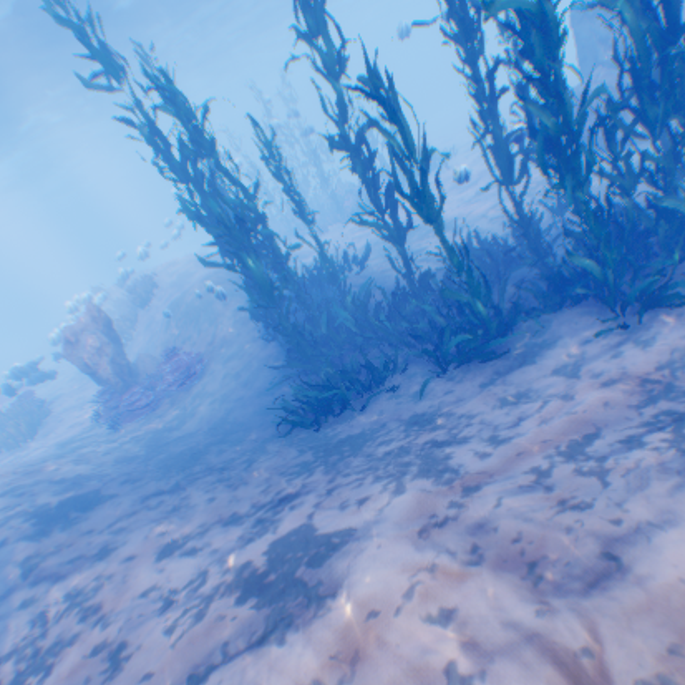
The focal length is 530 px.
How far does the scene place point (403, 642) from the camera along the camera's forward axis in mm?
3511

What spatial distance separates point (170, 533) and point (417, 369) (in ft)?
15.9

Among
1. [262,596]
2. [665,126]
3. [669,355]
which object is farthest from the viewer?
[665,126]

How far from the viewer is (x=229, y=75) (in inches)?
2302

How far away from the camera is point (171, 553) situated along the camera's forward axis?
613 cm

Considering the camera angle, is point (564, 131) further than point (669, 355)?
Yes

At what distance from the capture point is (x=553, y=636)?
10.5 ft

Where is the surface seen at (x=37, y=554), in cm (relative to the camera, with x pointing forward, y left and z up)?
(721, 407, -290)

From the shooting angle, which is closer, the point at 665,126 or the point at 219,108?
the point at 665,126

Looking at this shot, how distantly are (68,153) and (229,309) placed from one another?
155 feet

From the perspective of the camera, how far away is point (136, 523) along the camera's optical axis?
721cm

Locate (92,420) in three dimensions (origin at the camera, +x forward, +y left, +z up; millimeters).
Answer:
(16226, 7328, -2437)

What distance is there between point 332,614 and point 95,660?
268cm

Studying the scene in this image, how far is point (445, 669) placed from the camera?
130 inches

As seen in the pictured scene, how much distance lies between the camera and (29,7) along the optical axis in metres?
23.5

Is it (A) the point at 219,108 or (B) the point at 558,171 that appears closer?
(B) the point at 558,171

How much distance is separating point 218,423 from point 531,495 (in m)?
8.22

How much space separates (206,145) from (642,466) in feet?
29.6

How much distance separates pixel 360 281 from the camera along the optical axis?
13625 mm

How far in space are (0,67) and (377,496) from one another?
101 feet

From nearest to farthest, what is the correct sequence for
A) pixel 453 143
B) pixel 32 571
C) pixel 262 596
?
pixel 262 596 → pixel 32 571 → pixel 453 143

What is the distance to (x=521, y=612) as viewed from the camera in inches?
134

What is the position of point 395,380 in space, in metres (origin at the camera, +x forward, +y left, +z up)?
(9.36, -0.98, -0.73)
